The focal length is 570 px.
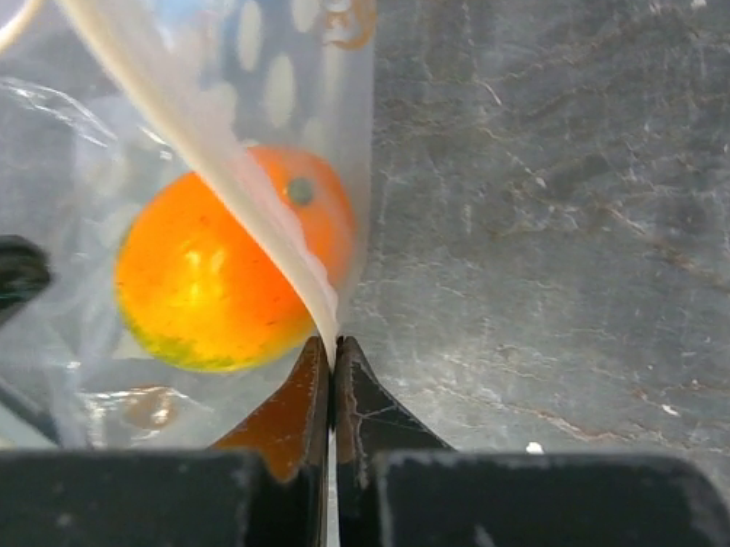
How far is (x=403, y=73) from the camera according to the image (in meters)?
0.257

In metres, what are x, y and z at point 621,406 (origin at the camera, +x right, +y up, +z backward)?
(0.099, -0.052, -0.223)

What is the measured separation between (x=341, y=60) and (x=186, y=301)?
16.9 centimetres

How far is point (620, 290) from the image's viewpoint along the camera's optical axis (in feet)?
0.720

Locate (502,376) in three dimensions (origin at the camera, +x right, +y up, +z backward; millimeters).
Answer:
(59, -44, -246)

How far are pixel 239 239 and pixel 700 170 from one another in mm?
164

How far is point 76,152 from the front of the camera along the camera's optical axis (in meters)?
0.389

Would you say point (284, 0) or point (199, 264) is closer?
point (199, 264)

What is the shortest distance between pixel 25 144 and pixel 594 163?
407 millimetres

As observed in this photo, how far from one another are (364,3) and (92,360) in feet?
0.939

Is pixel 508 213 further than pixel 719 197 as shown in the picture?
Yes

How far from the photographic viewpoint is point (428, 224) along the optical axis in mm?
257

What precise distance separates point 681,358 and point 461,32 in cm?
15.6

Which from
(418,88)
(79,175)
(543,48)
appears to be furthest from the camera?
(79,175)

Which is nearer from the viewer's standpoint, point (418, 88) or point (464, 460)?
point (464, 460)

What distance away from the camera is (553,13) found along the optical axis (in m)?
0.223

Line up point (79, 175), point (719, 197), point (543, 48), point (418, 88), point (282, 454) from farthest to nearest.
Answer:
1. point (79, 175)
2. point (418, 88)
3. point (543, 48)
4. point (719, 197)
5. point (282, 454)

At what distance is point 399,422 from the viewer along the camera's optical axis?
0.089 m

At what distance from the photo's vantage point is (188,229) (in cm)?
14.0

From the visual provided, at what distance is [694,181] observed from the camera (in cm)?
20.4

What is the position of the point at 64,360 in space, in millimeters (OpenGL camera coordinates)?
(-216, -62, -396)

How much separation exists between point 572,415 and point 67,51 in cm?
38.9

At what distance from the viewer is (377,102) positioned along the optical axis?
26.5cm
